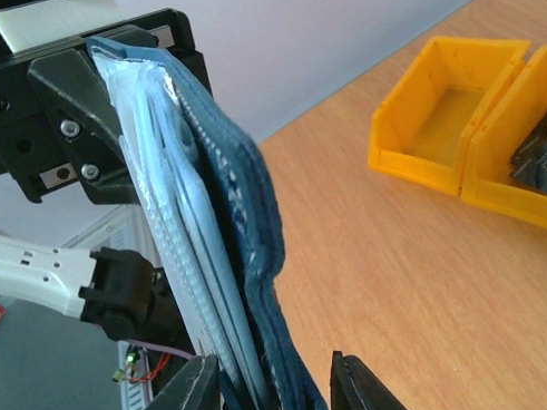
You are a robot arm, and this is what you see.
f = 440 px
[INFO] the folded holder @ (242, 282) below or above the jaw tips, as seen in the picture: above
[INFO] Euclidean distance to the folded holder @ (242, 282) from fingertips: 2.4 cm
